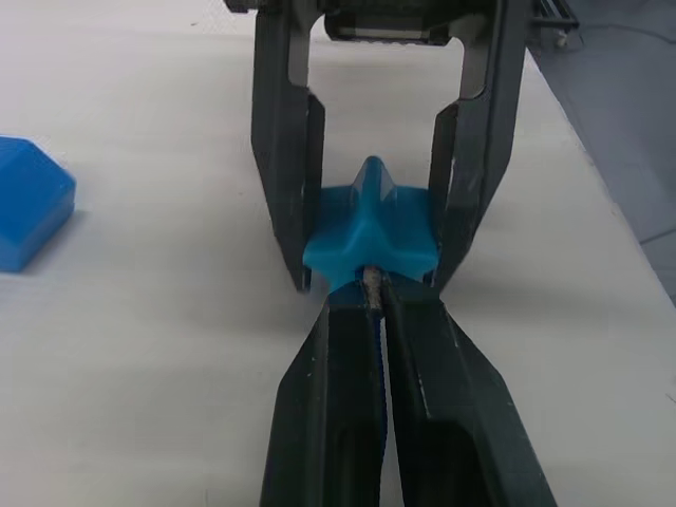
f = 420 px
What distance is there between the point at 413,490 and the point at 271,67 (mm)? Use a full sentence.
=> A string stretched from the point at 413,490 to the point at 271,67 would measure 92 mm.
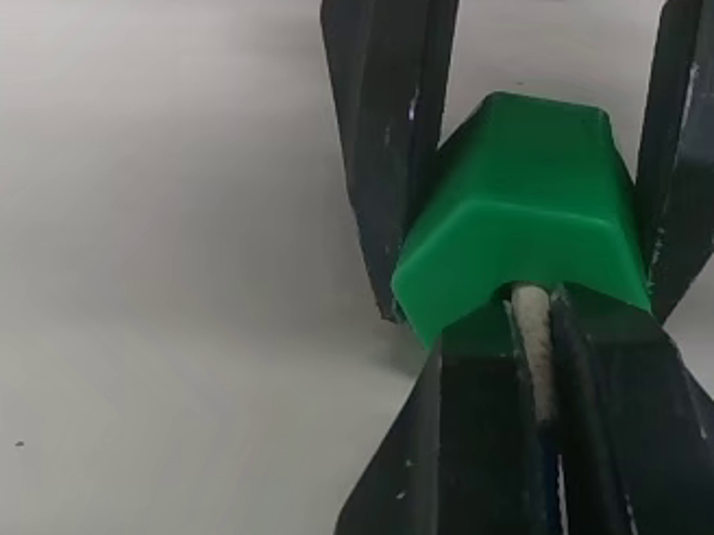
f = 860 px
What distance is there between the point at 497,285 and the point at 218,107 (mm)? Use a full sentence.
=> A string stretched from the point at 497,285 to the point at 218,107 would measure 73 mm.
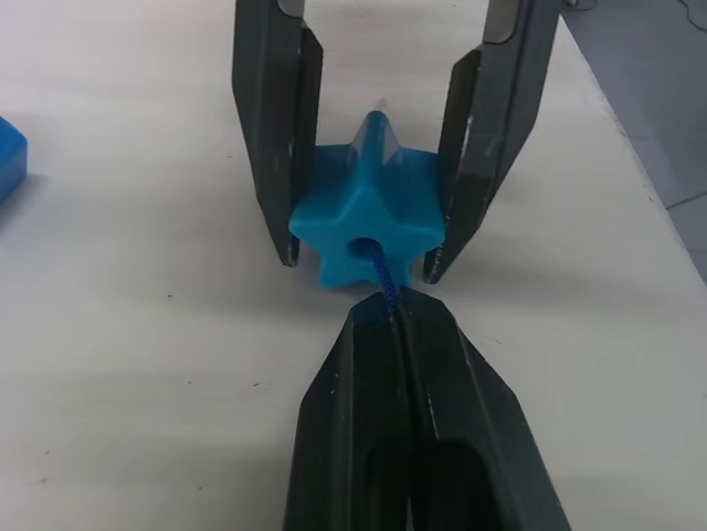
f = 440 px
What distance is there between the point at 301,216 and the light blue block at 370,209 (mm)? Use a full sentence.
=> A string stretched from the point at 301,216 to the light blue block at 370,209 would measure 15 mm.
